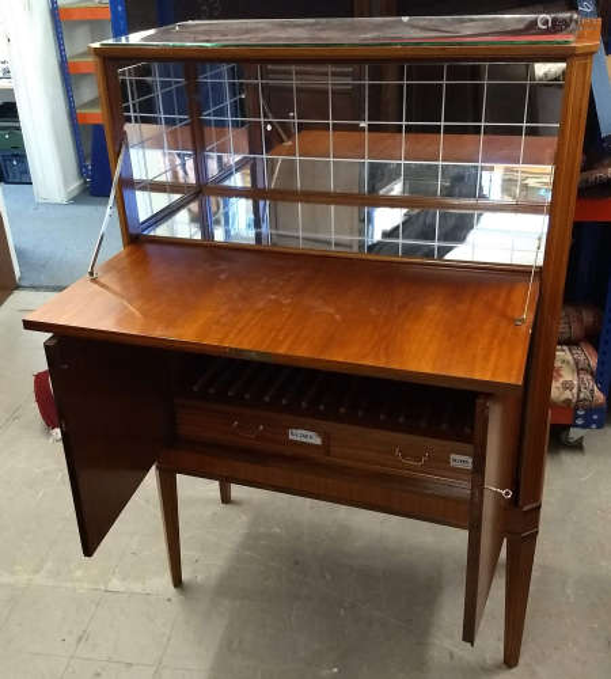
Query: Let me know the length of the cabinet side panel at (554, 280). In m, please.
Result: Probably 0.84 m.
